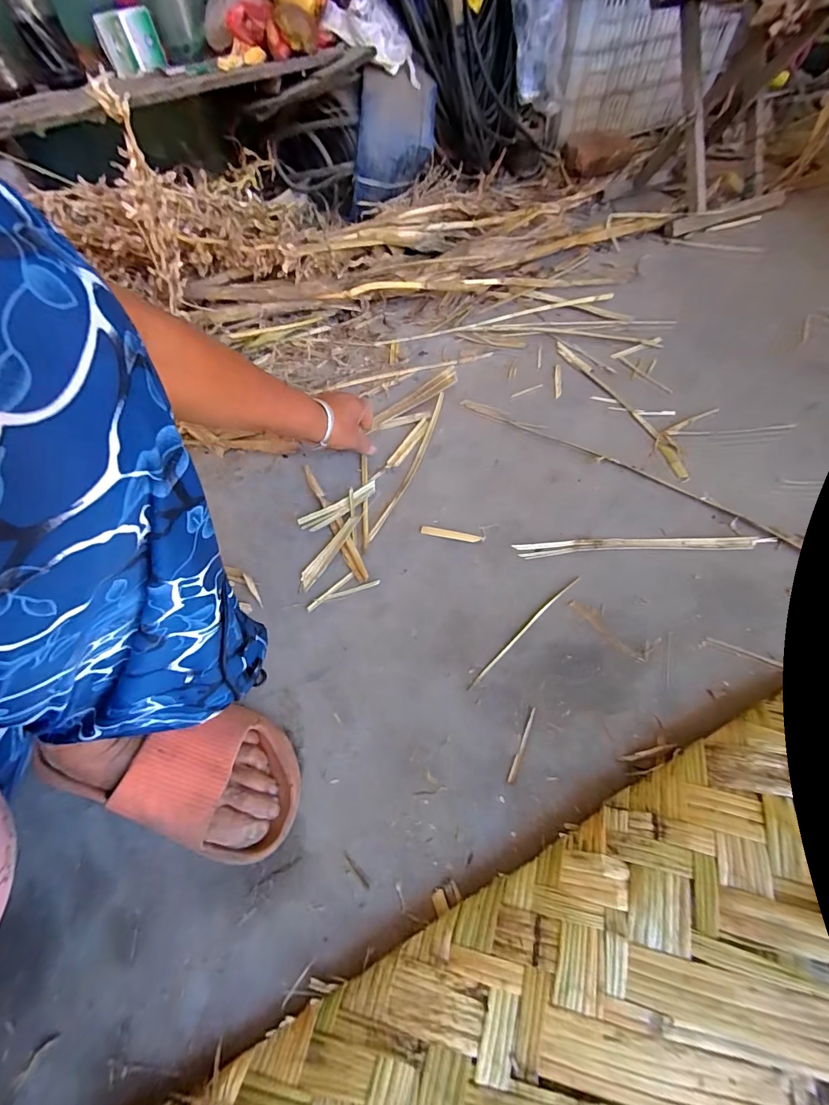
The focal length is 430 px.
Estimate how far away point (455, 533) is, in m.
0.51
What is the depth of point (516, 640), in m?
0.44
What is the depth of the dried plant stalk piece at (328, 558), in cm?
50.6
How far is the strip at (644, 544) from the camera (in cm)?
48.5
